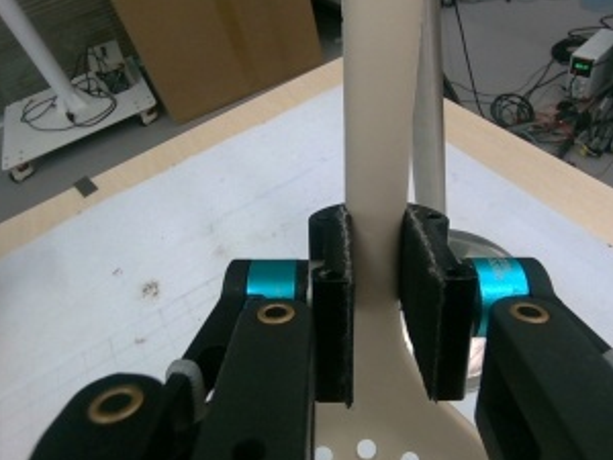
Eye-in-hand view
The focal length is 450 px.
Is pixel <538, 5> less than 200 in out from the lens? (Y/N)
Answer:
Y
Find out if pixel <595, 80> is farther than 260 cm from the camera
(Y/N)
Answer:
N
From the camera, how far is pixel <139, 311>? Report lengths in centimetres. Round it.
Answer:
41 cm
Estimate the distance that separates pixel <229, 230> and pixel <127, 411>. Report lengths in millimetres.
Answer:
408 mm
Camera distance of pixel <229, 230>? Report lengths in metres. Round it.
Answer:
0.46 m
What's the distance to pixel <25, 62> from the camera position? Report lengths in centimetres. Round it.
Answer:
230 cm
